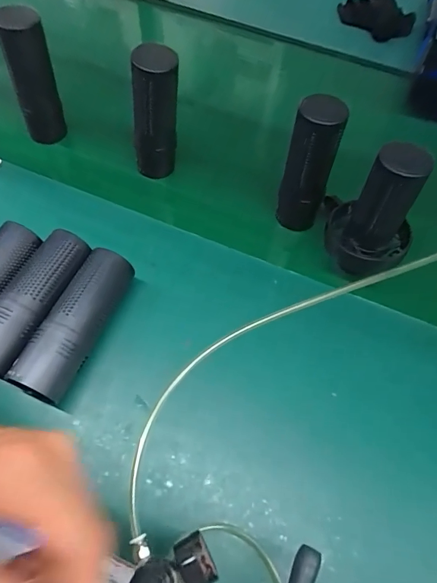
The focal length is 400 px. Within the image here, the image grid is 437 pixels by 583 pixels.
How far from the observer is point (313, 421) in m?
0.423

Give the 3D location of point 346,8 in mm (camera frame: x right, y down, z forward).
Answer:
(273, -605, 860)

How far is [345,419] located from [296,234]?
0.253m

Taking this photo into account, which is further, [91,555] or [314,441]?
[314,441]

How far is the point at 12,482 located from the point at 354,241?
0.421m

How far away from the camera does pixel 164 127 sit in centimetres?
53.1

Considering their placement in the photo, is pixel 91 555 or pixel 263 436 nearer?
pixel 91 555

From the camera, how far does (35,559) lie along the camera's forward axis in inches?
5.83

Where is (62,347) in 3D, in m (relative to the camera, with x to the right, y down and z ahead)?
(-0.151, 0.054, 0.389)

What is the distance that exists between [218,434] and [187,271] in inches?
7.94

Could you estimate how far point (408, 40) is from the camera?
2.707ft

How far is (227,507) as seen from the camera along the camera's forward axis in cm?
37.7

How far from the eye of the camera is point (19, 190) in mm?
546

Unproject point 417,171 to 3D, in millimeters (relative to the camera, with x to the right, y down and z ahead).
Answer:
(193, -117, 391)

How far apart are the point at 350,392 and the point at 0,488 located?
1.194 ft

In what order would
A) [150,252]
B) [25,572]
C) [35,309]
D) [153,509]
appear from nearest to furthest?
[25,572] < [153,509] < [35,309] < [150,252]

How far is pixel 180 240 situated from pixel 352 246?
21.4 cm

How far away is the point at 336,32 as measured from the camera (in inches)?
36.20

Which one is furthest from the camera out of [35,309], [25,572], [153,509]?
[35,309]

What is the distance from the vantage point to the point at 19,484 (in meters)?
0.157

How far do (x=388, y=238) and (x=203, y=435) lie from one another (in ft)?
0.984

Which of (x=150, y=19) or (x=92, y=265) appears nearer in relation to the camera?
(x=92, y=265)

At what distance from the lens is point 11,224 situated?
1.501 ft
